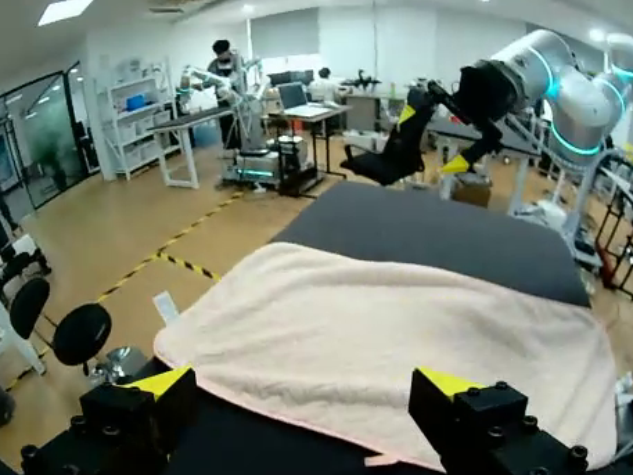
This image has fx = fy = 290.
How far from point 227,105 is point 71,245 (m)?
Around 2.05 meters.
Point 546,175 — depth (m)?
Around 2.93 meters.
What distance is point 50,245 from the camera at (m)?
Around 1.94 meters.
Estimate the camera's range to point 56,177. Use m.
Around 2.92 meters.
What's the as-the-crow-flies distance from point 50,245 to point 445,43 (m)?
Around 5.38 meters.
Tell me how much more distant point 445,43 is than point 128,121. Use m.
Around 0.45 meters.
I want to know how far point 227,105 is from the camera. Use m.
Around 2.73 meters.
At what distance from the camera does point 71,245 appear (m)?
Around 1.91 meters.
